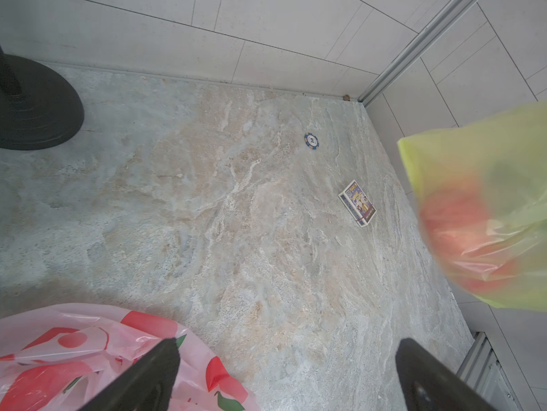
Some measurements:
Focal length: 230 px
[INFO] TCP lateral offset to the small card box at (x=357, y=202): 14.9 centimeters to the right
[INFO] the small card box along-axis distance ahead of gripper: 39.7 centimeters
